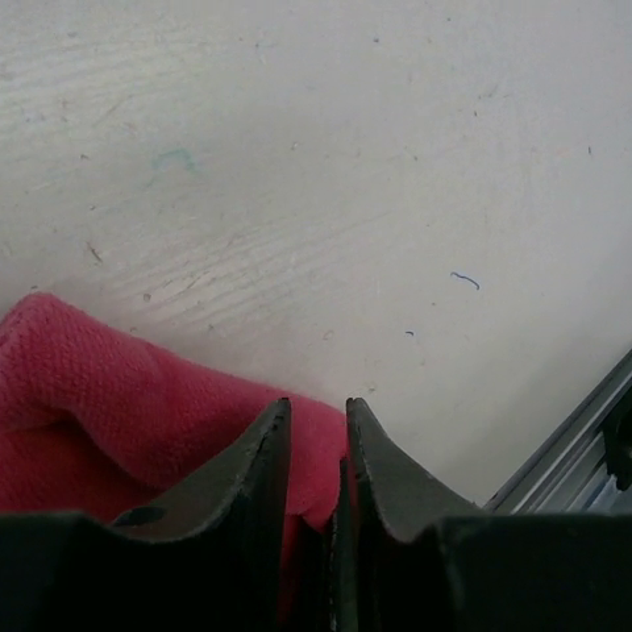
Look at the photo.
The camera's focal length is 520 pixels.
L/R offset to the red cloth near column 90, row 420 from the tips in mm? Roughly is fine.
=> left 54 millimeters
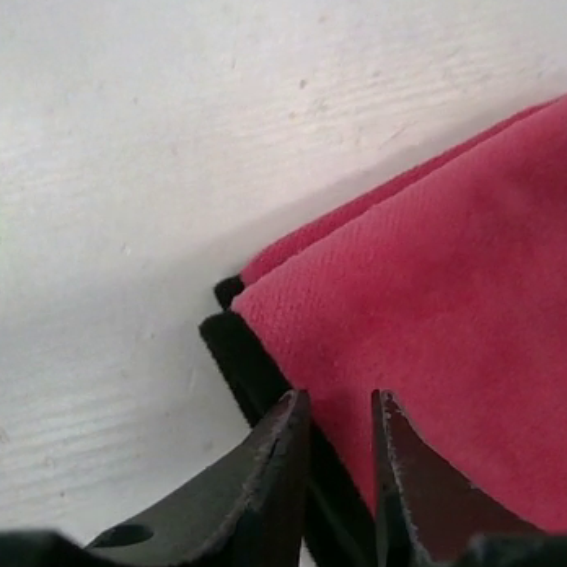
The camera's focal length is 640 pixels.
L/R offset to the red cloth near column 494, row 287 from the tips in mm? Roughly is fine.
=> right 45 millimeters
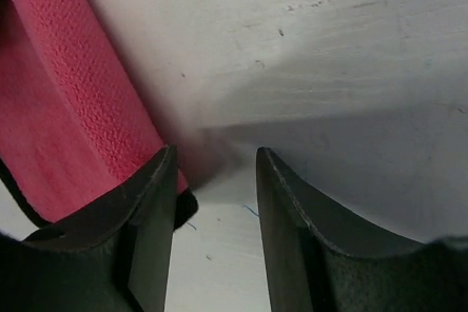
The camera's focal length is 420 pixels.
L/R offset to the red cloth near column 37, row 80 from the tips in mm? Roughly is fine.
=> left 87 millimeters
